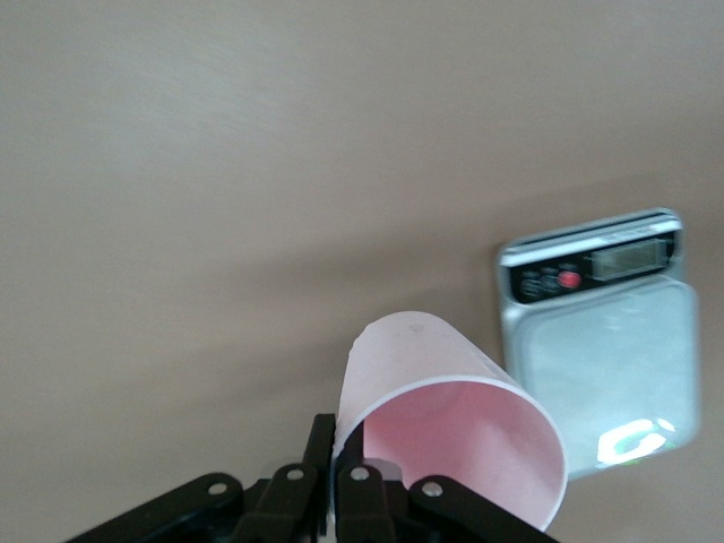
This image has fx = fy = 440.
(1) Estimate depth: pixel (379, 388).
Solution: Around 0.138 metres.
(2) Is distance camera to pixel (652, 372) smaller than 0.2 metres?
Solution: No.
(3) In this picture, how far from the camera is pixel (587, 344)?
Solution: Around 0.321 metres.
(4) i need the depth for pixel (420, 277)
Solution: Around 0.323 metres.
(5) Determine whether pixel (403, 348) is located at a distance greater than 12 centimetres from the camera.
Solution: Yes.
